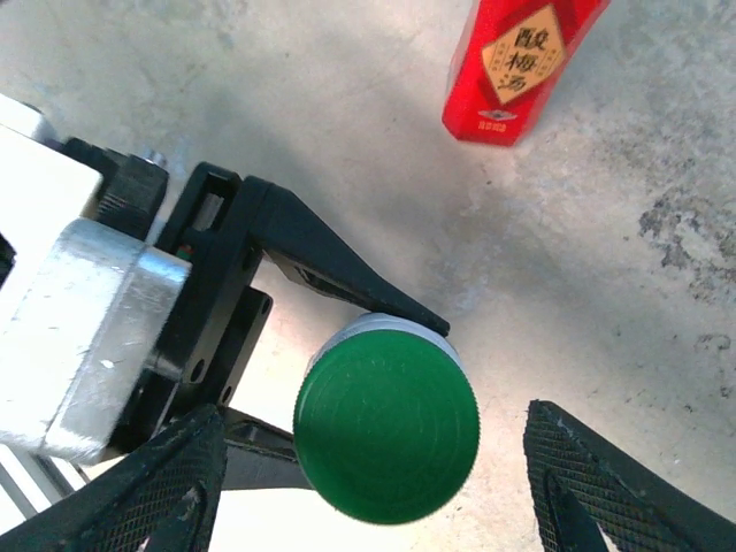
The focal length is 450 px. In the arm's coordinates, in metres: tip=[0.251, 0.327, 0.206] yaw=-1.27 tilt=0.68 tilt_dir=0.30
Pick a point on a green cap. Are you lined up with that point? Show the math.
Green cap: pixel (385, 434)
Where the gripper would land if lowered vertically: (375, 426)
Error right in the picture ~ 0.003 m
Error up in the picture ~ -0.002 m
Picture right, in the arm's axes = (cos(yaw), sin(yaw)) = (cos(-1.27), sin(-1.27)) = (0.296, -0.955)
Picture up, in the arm's axes = (-sin(yaw), cos(yaw)) = (0.955, 0.296)
Move = error right * picture right + error up * picture up = 0.003 * (0.296, -0.955) + (-0.002) * (0.955, 0.296) = (-0.001, -0.003) m
New position = tip + move = (0.251, 0.327) + (-0.001, -0.003) = (0.250, 0.324) m
Length of the move = sqrt((-0.001)**2 + (-0.003)**2) = 0.003 m
Lined up (within 0.02 m)? 0.003 < 0.02, so yes
